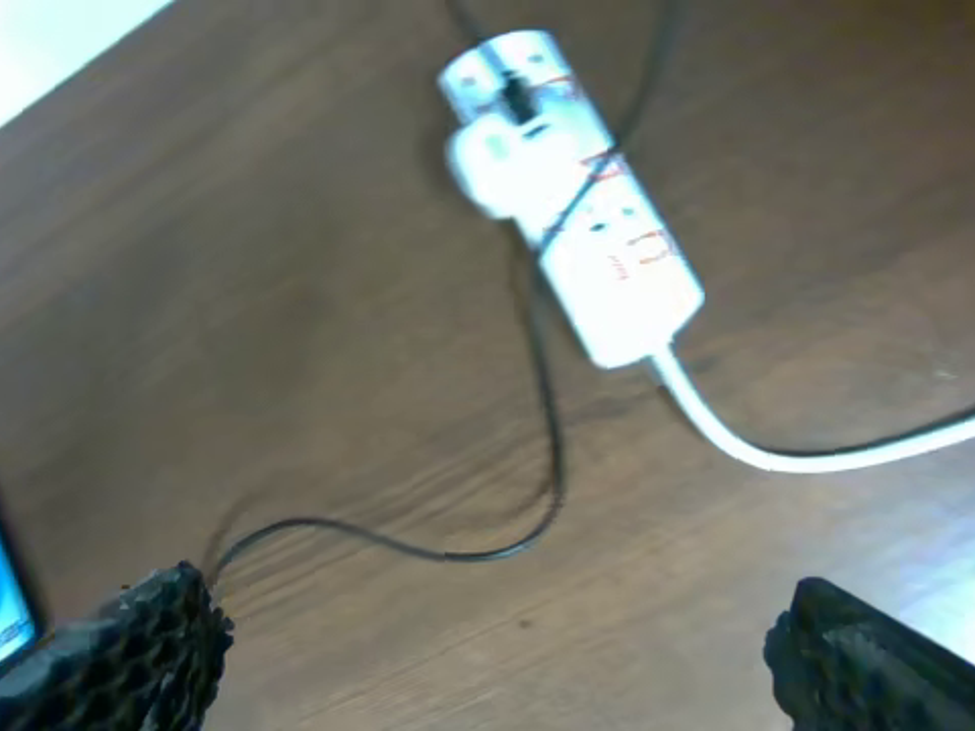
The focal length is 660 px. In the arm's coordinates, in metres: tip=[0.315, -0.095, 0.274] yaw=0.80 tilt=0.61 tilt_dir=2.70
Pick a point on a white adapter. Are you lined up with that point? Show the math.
White adapter: pixel (620, 275)
Where the gripper would land if it went straight down: (617, 498)
Error right in the image ≈ 0.005 m
Error up in the image ≈ 0.120 m
Image right, in the arm's axes = (cos(yaw), sin(yaw)) = (cos(0.80), sin(0.80)) = (0.697, 0.717)
Image up, in the arm's axes = (-sin(yaw), cos(yaw)) = (-0.717, 0.697)
Move = error right · image right + error up · image up = 0.005 · (0.697, 0.717) + 0.120 · (-0.717, 0.697) = (-0.083, 0.087) m
New position = tip + move = (0.315, -0.095) + (-0.083, 0.087) = (0.232, -0.008) m
Distance to move = √((-0.083)² + 0.087²) = 0.120 m
Lined up (within 0.02 m)? 0.120 ≥ 0.02, so no
